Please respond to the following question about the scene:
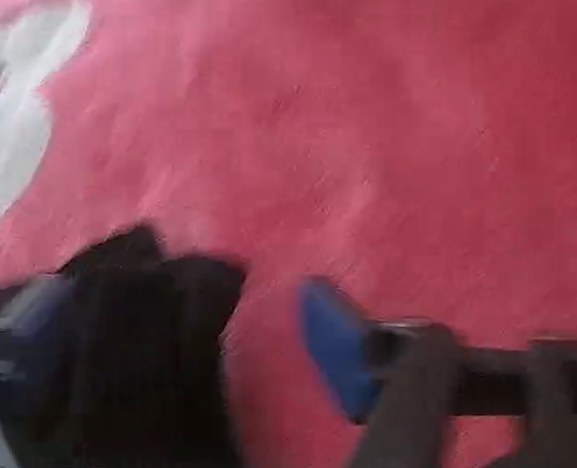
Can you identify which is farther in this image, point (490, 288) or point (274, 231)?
point (274, 231)

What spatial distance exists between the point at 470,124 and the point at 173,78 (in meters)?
0.131

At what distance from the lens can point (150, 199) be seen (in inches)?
9.44

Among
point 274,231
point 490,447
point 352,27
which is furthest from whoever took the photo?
point 352,27

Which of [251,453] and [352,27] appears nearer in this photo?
[251,453]

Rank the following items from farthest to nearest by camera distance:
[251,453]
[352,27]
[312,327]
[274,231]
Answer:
[352,27], [274,231], [251,453], [312,327]

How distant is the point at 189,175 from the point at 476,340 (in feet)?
0.397

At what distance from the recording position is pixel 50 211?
256mm

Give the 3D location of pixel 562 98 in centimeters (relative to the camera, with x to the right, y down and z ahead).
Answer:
(8.9, -4.0, 20.0)

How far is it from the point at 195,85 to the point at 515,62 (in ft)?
0.420

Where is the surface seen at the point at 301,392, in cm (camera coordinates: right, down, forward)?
(0.4, 4.4, 18.2)

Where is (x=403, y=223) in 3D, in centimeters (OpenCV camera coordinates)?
(3.4, -0.3, 19.8)

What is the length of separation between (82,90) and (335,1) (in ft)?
0.407

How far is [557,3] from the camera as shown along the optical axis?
221mm

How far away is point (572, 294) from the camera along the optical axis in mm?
167

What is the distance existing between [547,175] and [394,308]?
60 mm

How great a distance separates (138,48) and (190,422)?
19.2 centimetres

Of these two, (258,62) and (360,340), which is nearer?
(360,340)

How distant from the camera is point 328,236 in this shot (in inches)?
8.09

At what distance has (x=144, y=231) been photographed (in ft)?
0.749

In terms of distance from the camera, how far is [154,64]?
11.28 inches

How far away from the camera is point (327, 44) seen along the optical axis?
0.829 feet

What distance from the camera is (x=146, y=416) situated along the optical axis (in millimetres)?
170
